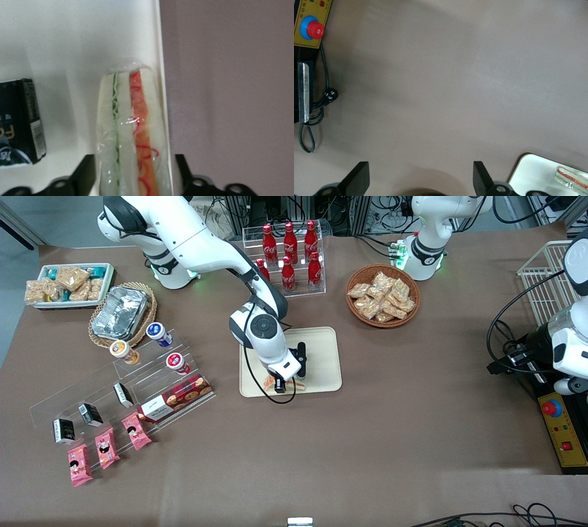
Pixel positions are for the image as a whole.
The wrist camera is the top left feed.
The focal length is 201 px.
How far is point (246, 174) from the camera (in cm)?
22.0
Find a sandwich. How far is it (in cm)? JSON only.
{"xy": [134, 139], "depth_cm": 15.1}
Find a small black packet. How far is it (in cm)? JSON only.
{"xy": [9, 122], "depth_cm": 16.0}
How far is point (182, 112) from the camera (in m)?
0.207
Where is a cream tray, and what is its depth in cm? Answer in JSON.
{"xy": [59, 30], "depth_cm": 18.9}
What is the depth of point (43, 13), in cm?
18.6
